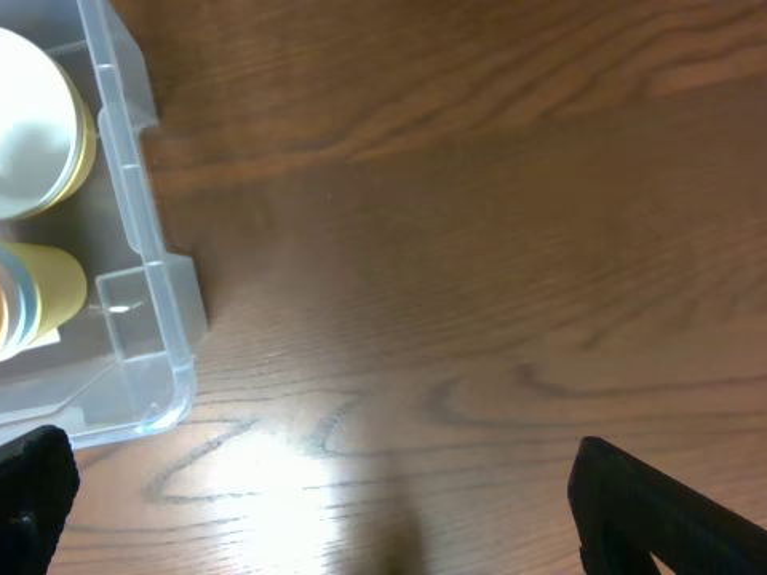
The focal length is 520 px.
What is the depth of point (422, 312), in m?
0.401
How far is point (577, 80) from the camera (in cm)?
38.0
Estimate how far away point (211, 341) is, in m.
0.407
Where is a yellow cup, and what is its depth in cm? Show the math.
Position in the image: (55, 269)
Opposite edges: (36, 244), (65, 320)
Size in pixels = √((65 - 36)² + (320 - 244)²) = 81 px
Actual size ≈ 5.5 cm
Distance = focal length · actual size / size in pixels = 520 · 5.5 / 81 = 35.3 cm
